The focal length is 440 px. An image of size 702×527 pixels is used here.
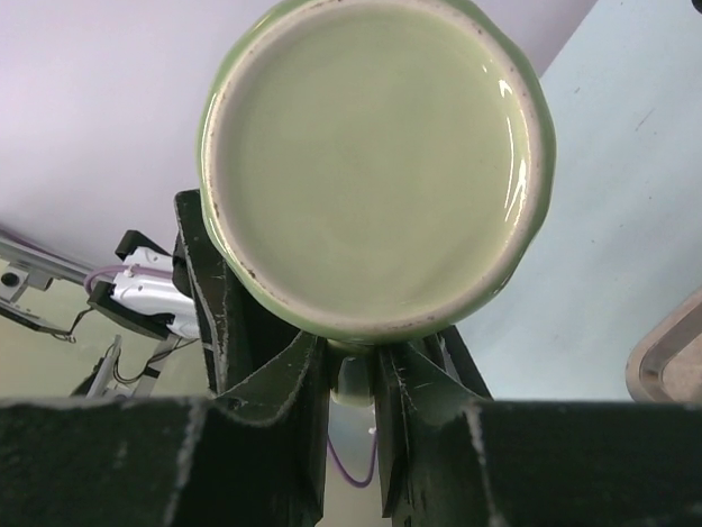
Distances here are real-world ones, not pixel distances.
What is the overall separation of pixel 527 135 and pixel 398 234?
0.111ft

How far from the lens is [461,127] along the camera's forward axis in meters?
0.093

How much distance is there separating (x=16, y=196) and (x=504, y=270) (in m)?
0.835

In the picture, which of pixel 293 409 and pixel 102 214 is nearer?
pixel 293 409

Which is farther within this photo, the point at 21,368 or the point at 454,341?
the point at 21,368

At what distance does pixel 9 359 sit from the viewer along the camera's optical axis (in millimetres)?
882

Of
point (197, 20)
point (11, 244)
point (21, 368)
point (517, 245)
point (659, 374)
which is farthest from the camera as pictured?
point (21, 368)

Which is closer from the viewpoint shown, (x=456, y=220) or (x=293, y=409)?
(x=293, y=409)

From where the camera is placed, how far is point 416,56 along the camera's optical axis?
0.300 ft

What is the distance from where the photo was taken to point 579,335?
0.406 meters

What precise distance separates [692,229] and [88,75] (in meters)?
0.742

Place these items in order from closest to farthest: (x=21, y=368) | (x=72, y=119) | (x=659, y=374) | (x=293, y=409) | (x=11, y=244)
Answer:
1. (x=293, y=409)
2. (x=659, y=374)
3. (x=72, y=119)
4. (x=11, y=244)
5. (x=21, y=368)

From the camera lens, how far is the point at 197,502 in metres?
0.031

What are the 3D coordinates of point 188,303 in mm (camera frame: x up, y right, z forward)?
(-41, -164, 444)

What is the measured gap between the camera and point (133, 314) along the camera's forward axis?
484mm

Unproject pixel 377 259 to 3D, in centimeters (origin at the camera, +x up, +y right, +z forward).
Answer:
(0.1, 0.6, 9.7)

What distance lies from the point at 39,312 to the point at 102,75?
46.4 centimetres

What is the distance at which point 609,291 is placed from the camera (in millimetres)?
398

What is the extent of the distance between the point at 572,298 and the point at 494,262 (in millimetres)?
389

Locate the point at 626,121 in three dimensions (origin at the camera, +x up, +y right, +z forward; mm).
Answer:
(153, 298, 468)

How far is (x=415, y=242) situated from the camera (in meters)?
0.097

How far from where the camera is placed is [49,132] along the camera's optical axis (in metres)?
0.655

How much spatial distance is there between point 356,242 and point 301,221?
0.013 m
